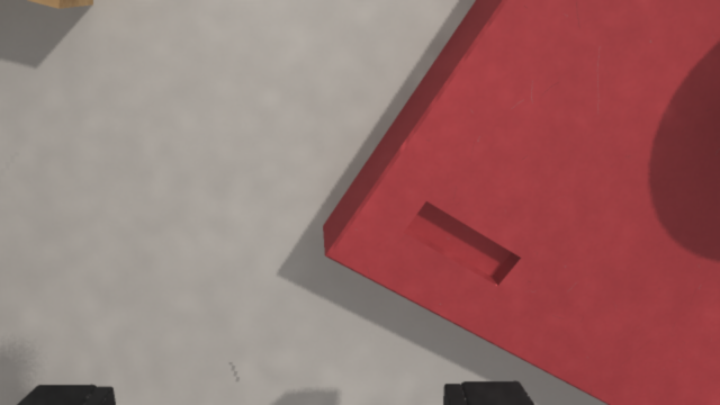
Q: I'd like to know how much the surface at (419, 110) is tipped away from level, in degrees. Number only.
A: 89
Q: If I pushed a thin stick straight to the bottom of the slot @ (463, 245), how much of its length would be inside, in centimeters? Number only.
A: 0.3
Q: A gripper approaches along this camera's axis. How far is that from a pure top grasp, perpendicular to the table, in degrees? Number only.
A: 23
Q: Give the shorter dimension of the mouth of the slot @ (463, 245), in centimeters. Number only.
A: 0.6
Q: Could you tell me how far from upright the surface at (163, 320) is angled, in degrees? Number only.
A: 90
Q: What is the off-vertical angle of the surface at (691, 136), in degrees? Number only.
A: 90
